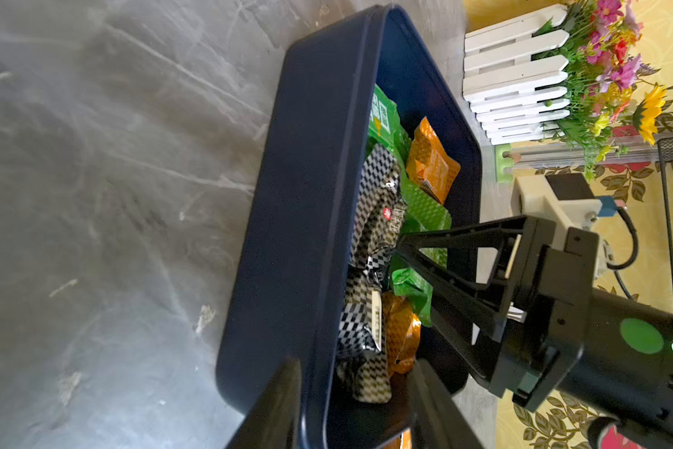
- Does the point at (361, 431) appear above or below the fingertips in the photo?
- Below.
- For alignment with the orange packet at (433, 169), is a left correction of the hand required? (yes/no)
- No.
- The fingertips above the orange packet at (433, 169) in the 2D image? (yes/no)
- No.
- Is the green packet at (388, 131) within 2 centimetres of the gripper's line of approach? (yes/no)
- No.
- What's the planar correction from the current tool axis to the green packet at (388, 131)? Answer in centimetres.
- Right 2.5 centimetres / up 3.9 centimetres.
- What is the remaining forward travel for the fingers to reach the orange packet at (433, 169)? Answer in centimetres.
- Approx. 15.9 centimetres.
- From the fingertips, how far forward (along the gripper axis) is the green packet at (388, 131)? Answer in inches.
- Approx. 5.3 inches.
